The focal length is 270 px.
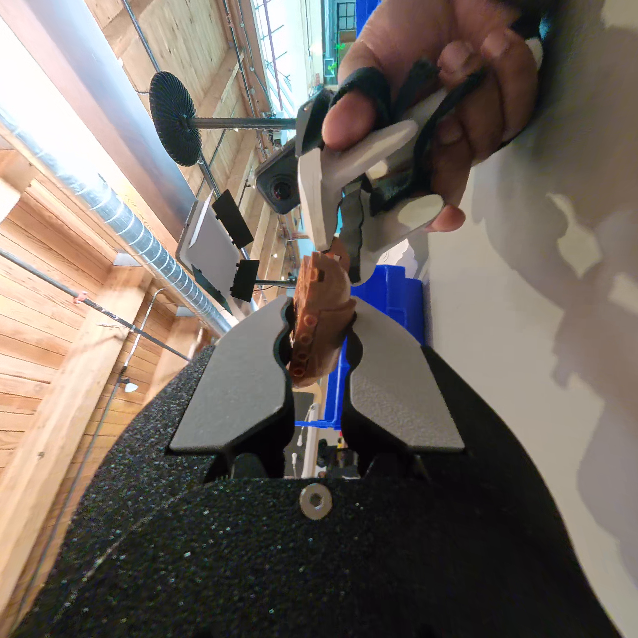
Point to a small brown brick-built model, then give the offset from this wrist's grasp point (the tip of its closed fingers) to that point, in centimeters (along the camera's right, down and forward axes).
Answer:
(319, 310), offset (0.1, 0.6, -4.3)

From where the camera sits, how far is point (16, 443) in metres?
2.124

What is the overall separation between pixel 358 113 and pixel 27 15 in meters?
2.501

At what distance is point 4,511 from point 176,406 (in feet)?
10.625

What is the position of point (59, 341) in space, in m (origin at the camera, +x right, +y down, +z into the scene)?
(-2.313, 0.197, 2.390)

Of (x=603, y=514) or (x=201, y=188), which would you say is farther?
(x=201, y=188)

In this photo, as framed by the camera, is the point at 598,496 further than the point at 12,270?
No

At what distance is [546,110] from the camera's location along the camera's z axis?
0.146 m

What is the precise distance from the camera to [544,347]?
0.439 feet

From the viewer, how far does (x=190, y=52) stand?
389.3 cm

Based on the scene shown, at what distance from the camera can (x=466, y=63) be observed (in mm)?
131

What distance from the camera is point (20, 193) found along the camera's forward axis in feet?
5.668

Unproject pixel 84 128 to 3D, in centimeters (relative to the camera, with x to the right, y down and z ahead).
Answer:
(-165.0, -134.2, 188.2)

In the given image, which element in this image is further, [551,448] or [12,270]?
[12,270]

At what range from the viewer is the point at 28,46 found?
4.990ft

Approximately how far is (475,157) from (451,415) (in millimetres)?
156

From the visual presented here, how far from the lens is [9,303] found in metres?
2.010

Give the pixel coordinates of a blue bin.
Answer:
(390, 310)

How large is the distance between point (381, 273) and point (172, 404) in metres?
0.320
